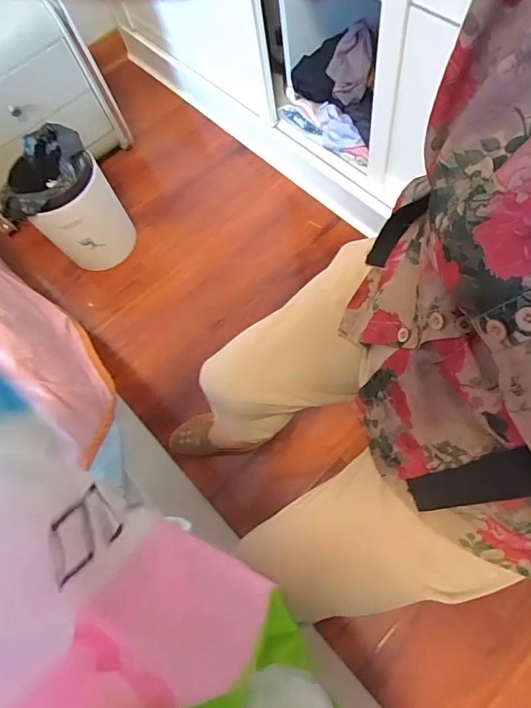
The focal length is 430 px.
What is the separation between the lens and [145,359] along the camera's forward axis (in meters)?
1.16

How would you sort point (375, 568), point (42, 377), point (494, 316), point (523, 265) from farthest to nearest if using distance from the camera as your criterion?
point (42, 377) > point (375, 568) > point (494, 316) > point (523, 265)

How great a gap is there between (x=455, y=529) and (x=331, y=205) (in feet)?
3.25

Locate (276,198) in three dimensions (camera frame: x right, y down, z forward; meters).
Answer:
(0.036, -0.459, 1.260)

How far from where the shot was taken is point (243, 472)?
998 millimetres

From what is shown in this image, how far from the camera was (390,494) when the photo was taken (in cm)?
42.2

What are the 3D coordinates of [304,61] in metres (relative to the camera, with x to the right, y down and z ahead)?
(0.102, -0.749, 1.086)

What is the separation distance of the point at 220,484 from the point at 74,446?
437 millimetres

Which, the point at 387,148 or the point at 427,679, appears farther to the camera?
the point at 387,148

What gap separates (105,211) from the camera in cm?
115.0

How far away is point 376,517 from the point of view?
0.41 metres

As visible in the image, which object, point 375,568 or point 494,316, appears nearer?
point 494,316

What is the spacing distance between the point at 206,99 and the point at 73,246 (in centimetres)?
63.1

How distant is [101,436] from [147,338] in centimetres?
52.4

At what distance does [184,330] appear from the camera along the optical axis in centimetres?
117.8

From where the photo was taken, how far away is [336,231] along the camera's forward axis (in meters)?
1.16

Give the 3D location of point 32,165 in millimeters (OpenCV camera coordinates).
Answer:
(-587, -479, 1131)

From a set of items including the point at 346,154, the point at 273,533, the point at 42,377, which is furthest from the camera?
the point at 346,154

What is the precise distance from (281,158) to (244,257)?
329 mm

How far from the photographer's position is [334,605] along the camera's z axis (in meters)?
0.44

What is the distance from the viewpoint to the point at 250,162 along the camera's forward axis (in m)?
1.33

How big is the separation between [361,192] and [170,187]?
0.62 metres

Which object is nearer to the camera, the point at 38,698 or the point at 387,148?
the point at 38,698
